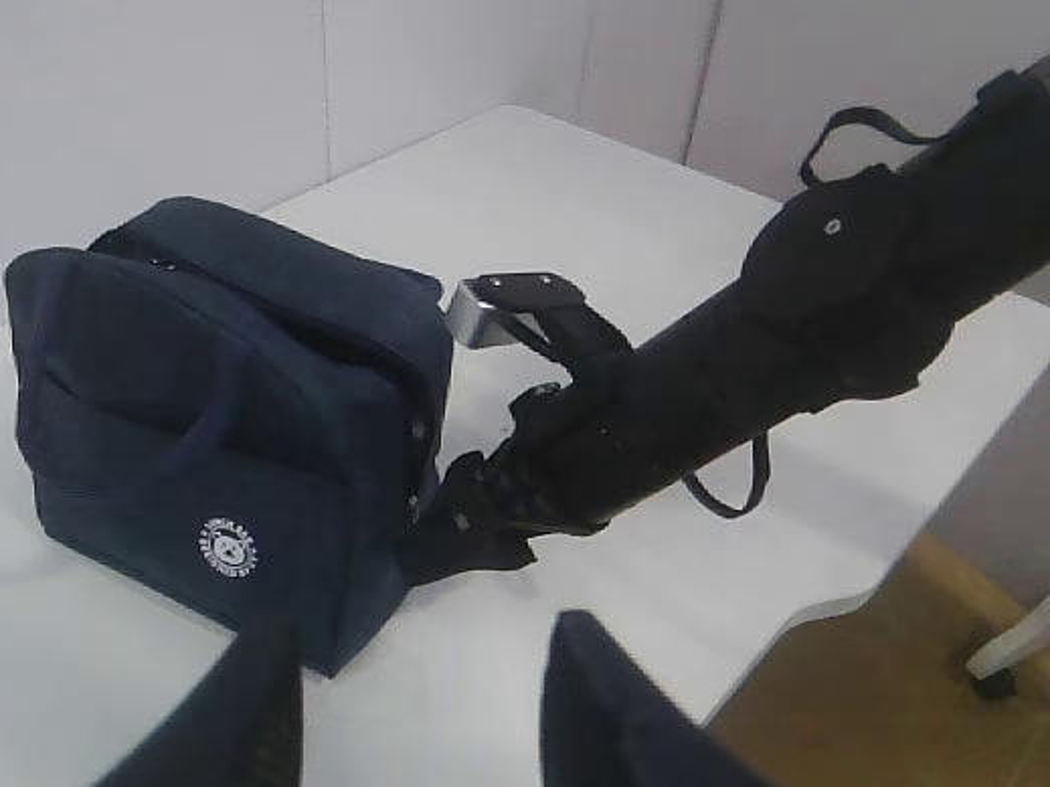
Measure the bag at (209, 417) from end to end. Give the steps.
Real size ≈ 21.8 cm
Edges: (12, 349), (429, 493)
Apparent size = sqrt((429 - 12)^2 + (493 - 349)^2) = 441 px
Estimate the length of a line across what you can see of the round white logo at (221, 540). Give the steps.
Real size ≈ 3.2 cm
Edges: (205, 524), (251, 570)
Apparent size = sqrt((251 - 205)^2 + (570 - 524)^2) = 65 px
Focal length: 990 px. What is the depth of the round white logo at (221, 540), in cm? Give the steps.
Distance from the camera = focal length * real size / apparent size = 990 * 3.2 / 65 = 48.7 cm
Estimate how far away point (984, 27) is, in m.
1.125
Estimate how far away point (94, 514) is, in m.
0.533
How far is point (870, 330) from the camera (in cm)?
36.0
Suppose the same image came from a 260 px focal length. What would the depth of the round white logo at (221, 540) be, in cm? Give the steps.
Distance from the camera = focal length * real size / apparent size = 260 * 3.2 / 65 = 12.8 cm
